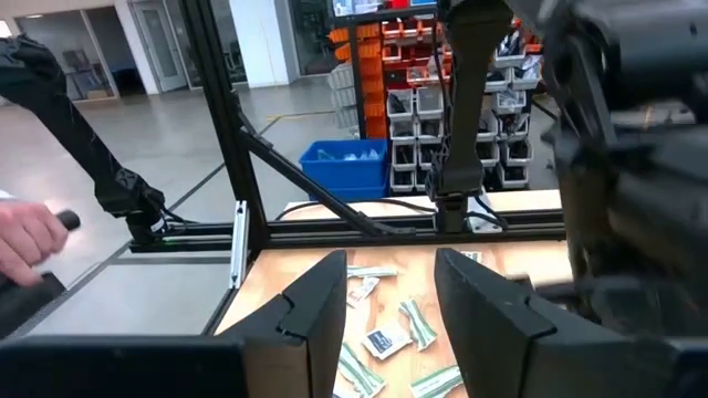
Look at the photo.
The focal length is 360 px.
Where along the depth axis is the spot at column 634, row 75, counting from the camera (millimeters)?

About 183 mm.

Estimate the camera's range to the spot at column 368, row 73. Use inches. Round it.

About 99 in.

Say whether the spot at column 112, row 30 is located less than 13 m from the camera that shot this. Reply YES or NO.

YES.

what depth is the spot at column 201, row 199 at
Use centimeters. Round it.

About 287 cm.

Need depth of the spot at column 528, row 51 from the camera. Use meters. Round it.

About 1.88 m.

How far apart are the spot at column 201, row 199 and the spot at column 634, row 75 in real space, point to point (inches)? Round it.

About 119 in.

